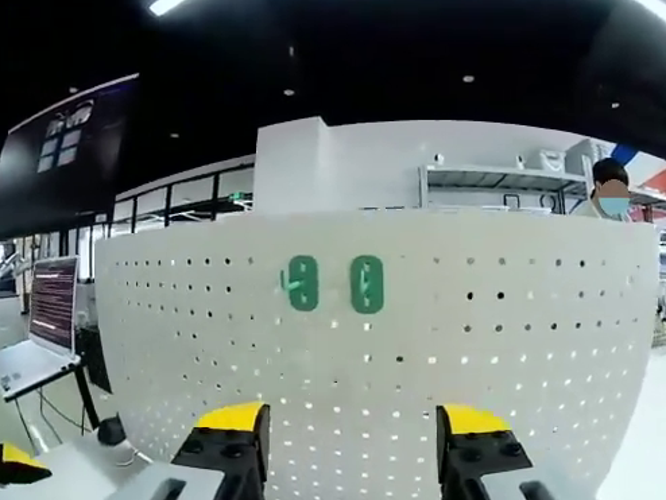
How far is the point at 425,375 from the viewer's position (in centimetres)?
19.9

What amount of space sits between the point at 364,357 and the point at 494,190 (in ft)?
8.973

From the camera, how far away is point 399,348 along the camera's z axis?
0.673 ft

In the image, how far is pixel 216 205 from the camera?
12.507 ft

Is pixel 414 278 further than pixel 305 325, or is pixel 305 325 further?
pixel 305 325

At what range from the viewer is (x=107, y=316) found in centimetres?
31.8

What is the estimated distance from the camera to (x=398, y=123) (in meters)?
2.667

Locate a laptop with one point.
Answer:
(35, 333)

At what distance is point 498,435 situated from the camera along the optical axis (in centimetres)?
6.4

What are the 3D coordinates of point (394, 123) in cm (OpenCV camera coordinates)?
(61.0, -130.9, 268.1)

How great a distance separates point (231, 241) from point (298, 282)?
0.076m

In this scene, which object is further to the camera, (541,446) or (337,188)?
(337,188)

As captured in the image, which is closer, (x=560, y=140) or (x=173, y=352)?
(x=173, y=352)

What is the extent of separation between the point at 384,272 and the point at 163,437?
37.9cm

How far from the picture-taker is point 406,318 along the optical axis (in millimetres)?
205

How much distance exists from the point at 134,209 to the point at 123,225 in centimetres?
49.5

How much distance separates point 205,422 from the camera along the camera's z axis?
0.081 m

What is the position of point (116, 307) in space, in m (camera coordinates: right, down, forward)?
(-0.303, 0.072, 0.308)
